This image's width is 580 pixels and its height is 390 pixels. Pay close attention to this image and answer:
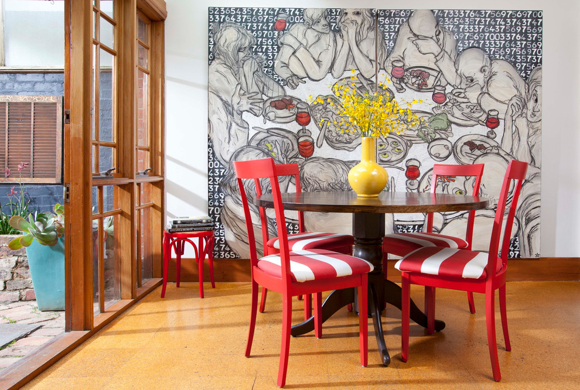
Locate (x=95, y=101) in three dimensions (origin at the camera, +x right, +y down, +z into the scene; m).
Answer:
(-1.20, -0.58, 2.71)

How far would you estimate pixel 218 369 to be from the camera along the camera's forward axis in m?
2.13

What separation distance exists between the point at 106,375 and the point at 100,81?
5.80 feet

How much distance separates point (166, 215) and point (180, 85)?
3.80 ft

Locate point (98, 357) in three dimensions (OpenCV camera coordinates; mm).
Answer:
(-995, 843, 2277)

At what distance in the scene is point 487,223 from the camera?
3889 millimetres

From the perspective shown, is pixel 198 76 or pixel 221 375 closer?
pixel 221 375

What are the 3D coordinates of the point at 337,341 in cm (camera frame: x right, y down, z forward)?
(27, 83, 248)

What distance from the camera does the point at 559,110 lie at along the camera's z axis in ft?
12.6

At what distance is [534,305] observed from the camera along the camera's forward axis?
125 inches

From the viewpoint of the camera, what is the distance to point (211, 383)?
1986mm

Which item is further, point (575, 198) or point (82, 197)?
point (575, 198)

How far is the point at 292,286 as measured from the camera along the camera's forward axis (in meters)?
1.97

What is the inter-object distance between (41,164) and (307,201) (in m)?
2.47

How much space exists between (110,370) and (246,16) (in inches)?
117

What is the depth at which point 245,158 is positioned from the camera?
12.7ft

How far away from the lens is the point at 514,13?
3801 mm

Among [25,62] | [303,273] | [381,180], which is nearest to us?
[303,273]

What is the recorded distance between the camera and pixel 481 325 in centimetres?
276

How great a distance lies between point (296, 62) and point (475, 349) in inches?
103

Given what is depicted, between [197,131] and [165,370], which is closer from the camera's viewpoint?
[165,370]

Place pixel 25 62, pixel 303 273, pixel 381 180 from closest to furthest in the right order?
pixel 303 273 < pixel 381 180 < pixel 25 62

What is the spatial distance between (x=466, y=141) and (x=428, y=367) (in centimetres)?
231
